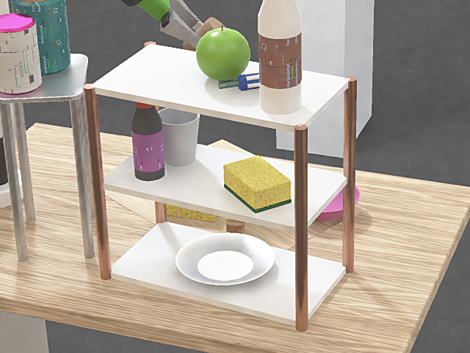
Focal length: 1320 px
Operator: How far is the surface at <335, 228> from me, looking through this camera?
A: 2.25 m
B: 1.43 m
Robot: A
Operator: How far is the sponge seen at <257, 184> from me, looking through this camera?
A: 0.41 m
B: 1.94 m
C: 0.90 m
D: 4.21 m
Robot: B
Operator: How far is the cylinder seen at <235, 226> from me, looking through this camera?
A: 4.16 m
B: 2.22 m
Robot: B
